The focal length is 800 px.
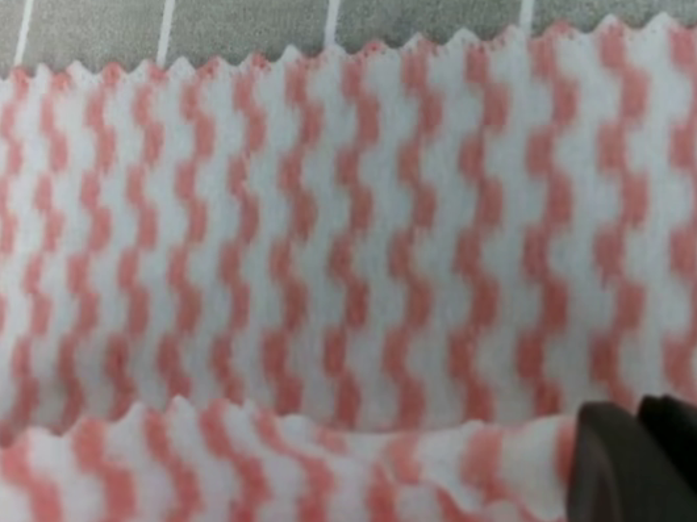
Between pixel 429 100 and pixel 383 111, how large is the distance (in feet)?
0.037

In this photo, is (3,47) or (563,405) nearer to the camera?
(563,405)

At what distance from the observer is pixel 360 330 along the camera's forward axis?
0.608ft

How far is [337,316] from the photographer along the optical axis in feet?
0.615

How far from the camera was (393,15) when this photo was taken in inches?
7.88

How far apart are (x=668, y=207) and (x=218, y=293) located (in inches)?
4.09

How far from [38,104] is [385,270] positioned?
0.371 feet

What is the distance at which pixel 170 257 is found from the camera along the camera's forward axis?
0.666ft

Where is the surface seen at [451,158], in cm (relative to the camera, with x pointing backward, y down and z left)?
(-18.7, -2.4, -2.4)

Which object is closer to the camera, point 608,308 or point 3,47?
point 608,308

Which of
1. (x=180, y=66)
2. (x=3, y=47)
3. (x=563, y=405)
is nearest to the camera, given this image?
(x=563, y=405)

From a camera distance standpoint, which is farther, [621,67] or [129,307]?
[129,307]

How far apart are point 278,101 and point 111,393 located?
85mm

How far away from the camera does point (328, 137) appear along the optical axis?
19.7 cm

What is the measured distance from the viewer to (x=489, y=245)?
0.181 meters

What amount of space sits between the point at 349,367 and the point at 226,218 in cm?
5.0

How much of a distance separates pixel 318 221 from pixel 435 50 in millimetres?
49

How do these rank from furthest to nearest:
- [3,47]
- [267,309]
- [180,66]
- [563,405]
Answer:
[3,47], [180,66], [267,309], [563,405]

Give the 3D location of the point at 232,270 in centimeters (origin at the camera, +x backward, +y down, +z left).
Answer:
(-19.7, 0.2, 2.9)

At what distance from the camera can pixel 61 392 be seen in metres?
0.205

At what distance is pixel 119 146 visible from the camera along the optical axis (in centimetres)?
21.4

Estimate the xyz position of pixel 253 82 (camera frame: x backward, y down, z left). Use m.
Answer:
(-0.207, -0.046, 0.024)

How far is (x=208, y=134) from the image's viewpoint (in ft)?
0.680
